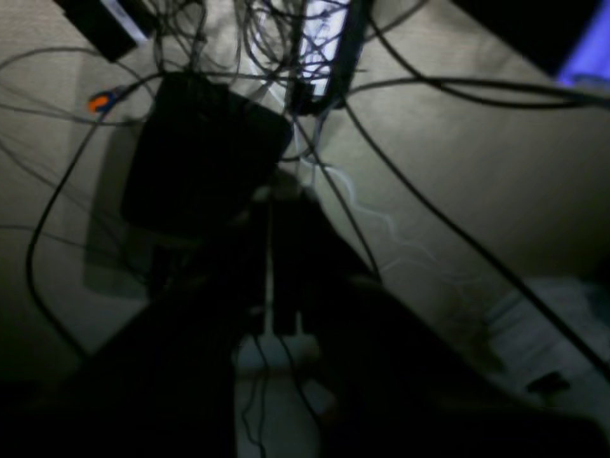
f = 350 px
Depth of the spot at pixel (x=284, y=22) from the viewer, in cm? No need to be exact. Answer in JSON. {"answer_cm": 24}
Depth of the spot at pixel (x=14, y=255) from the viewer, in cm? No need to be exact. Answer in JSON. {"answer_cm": 36}
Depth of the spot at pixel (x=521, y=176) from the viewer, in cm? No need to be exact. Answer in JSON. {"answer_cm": 34}
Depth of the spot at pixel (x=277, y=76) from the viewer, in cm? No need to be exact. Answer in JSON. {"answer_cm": 26}
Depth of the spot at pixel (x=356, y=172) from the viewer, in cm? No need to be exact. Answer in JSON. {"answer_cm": 32}
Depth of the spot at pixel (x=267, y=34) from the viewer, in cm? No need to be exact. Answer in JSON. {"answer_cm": 24}
